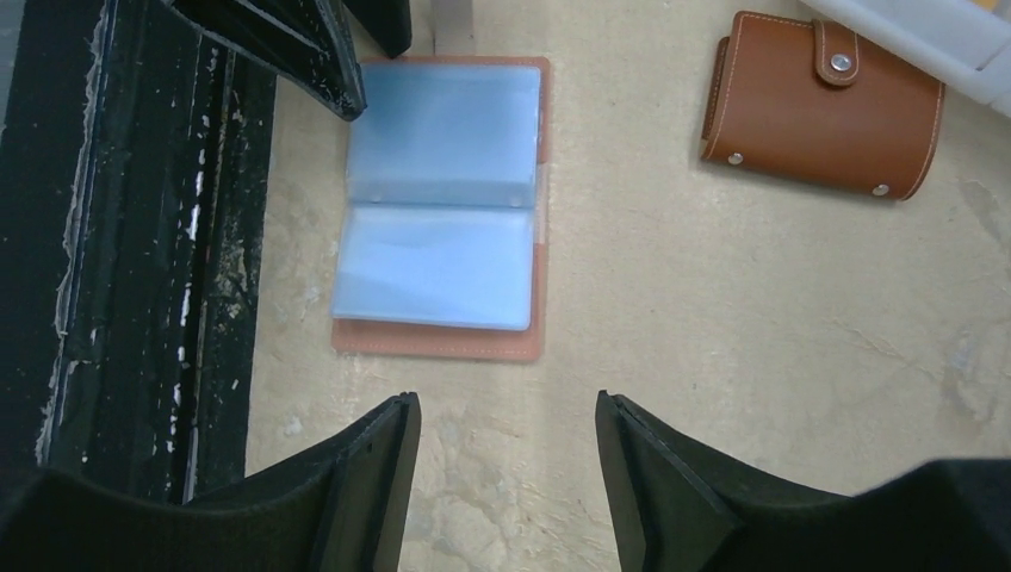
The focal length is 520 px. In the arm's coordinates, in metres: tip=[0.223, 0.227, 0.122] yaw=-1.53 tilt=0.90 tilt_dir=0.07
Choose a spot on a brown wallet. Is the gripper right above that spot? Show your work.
Brown wallet: at (823, 105)
Going straight down, the gripper lands at: (515, 401)
Error right in the picture ≈ 0.152 m
Error up in the picture ≈ 0.141 m
Picture right, in the arm's axes = (cos(yaw), sin(yaw)) = (cos(-1.53), sin(-1.53)) = (0.041, -0.999)
Picture up, in the arm's axes = (-sin(yaw), cos(yaw)) = (0.999, 0.041)
Move = error right × picture right + error up × picture up = 0.152 × (0.041, -0.999) + 0.141 × (0.999, 0.041) = (0.147, -0.146) m
New position = tip + move = (0.223, 0.227) + (0.147, -0.146) = (0.370, 0.081) m
Length of the move = √(0.147² + (-0.146)²) = 0.207 m
Lined up (within 0.02 m)? 0.207 ≥ 0.02, so no
